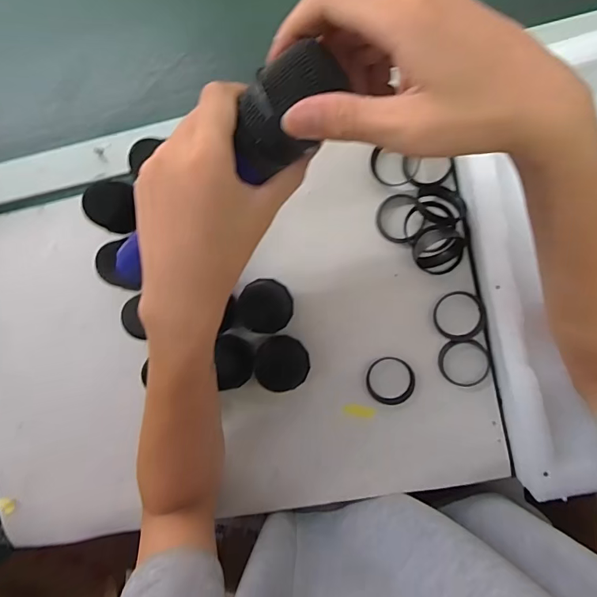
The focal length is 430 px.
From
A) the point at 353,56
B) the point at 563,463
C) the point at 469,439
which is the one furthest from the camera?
the point at 469,439

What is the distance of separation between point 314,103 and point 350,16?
39mm

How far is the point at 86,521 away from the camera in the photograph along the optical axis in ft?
1.572

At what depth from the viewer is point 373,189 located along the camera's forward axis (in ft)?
1.275

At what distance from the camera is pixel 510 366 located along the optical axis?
0.355 metres

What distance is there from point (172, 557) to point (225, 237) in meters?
0.240

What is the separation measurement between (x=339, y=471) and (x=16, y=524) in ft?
1.157

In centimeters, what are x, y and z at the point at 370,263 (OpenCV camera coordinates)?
(6.7, -3.2, 40.0)

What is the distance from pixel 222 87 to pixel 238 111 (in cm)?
1.5

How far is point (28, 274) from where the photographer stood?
1.452ft

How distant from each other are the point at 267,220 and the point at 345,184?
15.7cm

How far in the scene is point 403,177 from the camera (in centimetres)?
38.8

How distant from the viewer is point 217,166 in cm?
22.0

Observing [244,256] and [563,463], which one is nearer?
[244,256]

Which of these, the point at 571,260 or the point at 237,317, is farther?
the point at 237,317

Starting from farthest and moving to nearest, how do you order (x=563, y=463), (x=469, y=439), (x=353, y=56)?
(x=469, y=439), (x=563, y=463), (x=353, y=56)

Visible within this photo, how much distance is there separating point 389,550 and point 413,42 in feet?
1.219

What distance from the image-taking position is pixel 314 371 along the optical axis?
0.406 m

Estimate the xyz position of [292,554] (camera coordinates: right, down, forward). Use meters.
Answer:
(-0.005, 0.232, 0.389)

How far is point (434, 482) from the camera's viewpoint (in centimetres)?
40.0

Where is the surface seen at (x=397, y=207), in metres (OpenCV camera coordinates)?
(0.091, -0.083, 0.391)

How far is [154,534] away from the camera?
14.03 inches

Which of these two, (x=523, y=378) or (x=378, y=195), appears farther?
(x=378, y=195)
